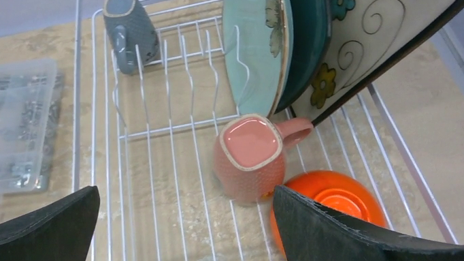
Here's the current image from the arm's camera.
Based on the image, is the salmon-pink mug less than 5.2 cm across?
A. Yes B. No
B
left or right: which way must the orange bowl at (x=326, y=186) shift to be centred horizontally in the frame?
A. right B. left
B
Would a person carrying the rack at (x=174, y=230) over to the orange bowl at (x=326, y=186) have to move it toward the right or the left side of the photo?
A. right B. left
A
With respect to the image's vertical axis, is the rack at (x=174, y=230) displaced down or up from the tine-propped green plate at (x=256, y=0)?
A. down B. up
A
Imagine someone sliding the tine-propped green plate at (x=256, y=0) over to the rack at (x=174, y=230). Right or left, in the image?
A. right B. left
B
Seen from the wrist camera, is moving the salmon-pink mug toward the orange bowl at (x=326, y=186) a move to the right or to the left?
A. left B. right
B
